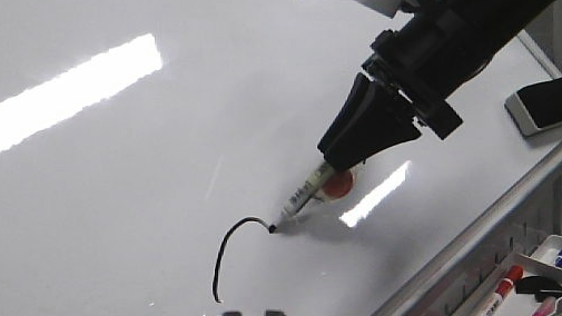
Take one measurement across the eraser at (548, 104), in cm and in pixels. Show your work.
Real span ≈ 5.8 cm
Endpoints: (540, 82), (556, 127)
Apparent span = √((556 - 540)² + (127 - 82)²) = 48 px
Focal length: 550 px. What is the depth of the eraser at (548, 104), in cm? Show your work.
Depth = focal length · real span / apparent span = 550 · 5.8 / 48 = 66.5 cm
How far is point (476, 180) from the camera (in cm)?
59.3
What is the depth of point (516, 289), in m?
0.695
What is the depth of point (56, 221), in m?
0.404
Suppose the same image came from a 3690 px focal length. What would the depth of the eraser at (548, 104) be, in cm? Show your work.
Depth = focal length · real span / apparent span = 3690 · 5.8 / 48 = 445.9 cm
